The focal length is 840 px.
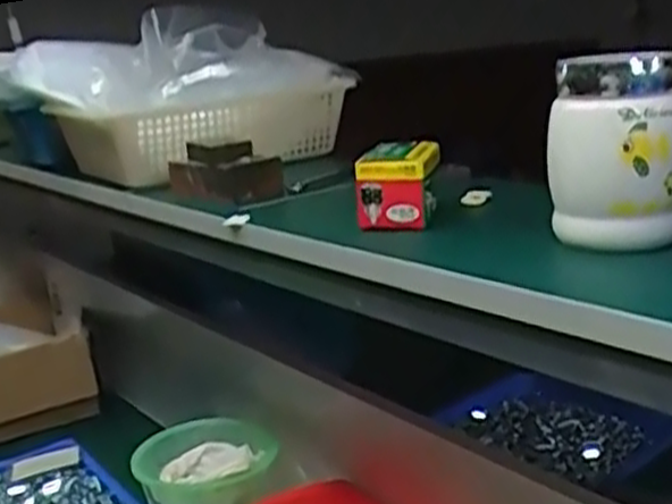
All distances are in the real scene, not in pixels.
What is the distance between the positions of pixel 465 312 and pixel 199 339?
2.586 feet

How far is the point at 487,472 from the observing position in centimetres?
105.0

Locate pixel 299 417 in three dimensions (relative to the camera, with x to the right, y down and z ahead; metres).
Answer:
(-0.045, 0.201, 1.027)

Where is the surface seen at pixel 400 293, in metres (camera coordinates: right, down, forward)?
(0.044, 0.028, 0.574)

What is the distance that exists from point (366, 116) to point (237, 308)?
0.420 meters

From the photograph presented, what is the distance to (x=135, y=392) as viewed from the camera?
134.9 cm

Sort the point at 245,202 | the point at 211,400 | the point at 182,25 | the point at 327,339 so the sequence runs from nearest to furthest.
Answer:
the point at 245,202
the point at 182,25
the point at 211,400
the point at 327,339

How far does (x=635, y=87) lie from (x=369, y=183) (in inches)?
7.96

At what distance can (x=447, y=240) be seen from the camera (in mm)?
618

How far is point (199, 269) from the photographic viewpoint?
3.921 ft

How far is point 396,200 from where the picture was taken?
2.072 feet

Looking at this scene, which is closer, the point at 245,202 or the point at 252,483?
the point at 245,202

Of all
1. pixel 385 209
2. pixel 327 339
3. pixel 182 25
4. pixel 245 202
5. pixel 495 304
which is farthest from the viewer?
pixel 327 339

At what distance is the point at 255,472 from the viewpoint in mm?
915

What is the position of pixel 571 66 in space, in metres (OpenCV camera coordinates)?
(0.150, -0.118, 0.536)

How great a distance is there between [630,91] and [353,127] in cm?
55.2

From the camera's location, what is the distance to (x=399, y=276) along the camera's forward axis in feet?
1.801

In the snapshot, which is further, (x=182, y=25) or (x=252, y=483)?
(x=182, y=25)

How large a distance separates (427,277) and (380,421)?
1.579 ft

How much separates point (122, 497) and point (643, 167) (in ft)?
2.675

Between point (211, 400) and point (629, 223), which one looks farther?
point (211, 400)

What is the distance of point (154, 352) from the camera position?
1300 mm

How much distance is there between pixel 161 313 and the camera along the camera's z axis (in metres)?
1.277
